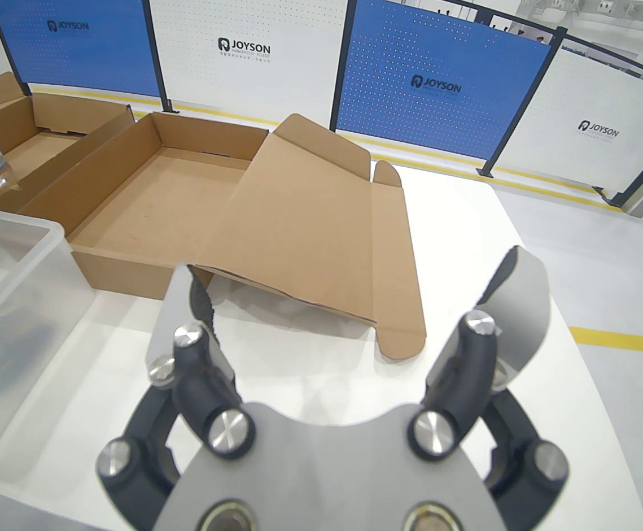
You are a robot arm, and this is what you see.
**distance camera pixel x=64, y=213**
1.1 ft

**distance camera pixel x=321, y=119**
7.5 ft

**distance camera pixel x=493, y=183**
7.2 ft

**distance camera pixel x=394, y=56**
6.0 ft

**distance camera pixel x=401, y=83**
6.5 ft

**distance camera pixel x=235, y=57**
6.6 ft

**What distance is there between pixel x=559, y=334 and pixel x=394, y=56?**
7.3 ft

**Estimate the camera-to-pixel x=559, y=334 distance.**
1.1 ft

